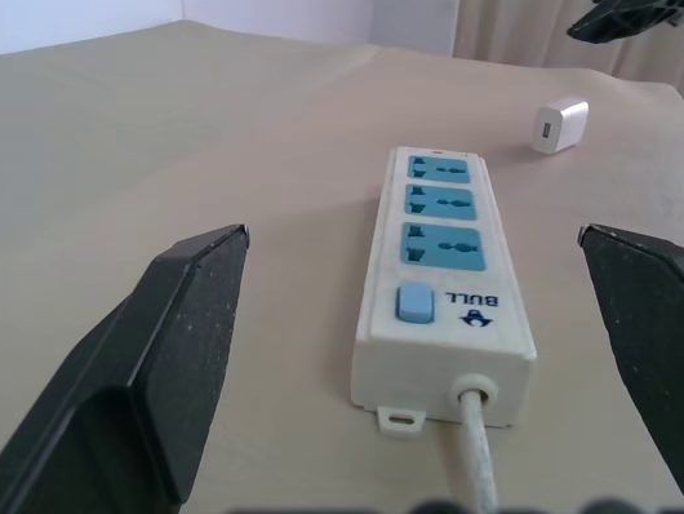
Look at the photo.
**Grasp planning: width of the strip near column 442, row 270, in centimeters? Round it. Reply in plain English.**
The real-world width of the strip near column 442, row 270 is close to 5 cm.

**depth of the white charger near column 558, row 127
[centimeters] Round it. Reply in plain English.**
The distance between the lens and the white charger near column 558, row 127 is 39 cm.

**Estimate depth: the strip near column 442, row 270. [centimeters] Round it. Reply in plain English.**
Measured from the camera, the strip near column 442, row 270 is 19 cm away.

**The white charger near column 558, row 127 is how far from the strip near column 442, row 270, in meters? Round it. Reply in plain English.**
The segment joining the strip near column 442, row 270 and the white charger near column 558, row 127 has a length of 0.25 m.

